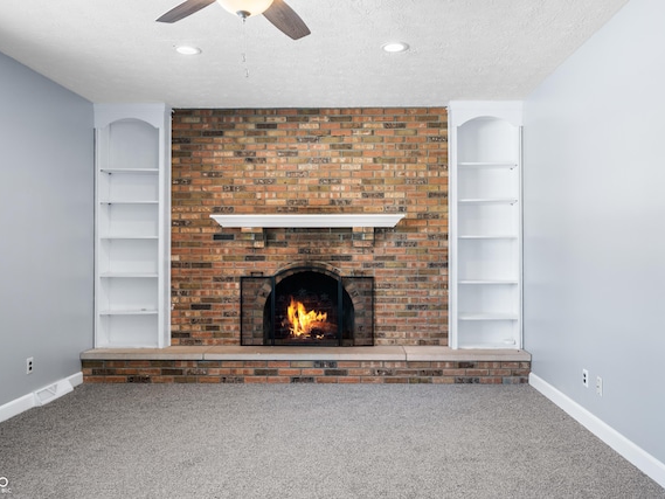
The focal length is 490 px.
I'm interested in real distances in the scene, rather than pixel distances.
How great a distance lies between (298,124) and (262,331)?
2.00 m

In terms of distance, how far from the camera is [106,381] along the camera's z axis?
4.40m

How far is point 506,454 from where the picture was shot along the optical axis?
108 inches

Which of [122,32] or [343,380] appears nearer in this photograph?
[122,32]

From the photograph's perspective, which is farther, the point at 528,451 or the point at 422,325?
the point at 422,325

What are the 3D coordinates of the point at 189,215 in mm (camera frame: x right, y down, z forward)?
(-1363, -325, 4788)

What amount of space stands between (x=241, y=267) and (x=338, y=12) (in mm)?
2638

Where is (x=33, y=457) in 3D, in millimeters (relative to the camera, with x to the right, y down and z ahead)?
(-1657, 1154, 2803)

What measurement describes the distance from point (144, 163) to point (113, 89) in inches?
31.0

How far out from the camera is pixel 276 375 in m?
4.32

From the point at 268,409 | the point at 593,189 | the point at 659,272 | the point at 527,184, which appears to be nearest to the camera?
the point at 659,272

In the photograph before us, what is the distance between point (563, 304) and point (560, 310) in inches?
3.3

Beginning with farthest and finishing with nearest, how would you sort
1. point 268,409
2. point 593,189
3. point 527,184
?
point 527,184 > point 268,409 > point 593,189

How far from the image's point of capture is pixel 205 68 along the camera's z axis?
146 inches

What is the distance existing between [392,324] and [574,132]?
229 cm

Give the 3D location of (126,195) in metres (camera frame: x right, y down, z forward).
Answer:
(-1.98, -0.52, 4.83)

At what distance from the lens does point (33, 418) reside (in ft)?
11.3

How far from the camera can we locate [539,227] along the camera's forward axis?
4.01 m

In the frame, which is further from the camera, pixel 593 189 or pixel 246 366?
pixel 246 366

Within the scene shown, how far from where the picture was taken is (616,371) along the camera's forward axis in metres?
2.77

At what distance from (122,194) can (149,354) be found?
1573 millimetres

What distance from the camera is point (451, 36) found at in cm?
311

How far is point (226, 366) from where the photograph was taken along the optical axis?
4351mm
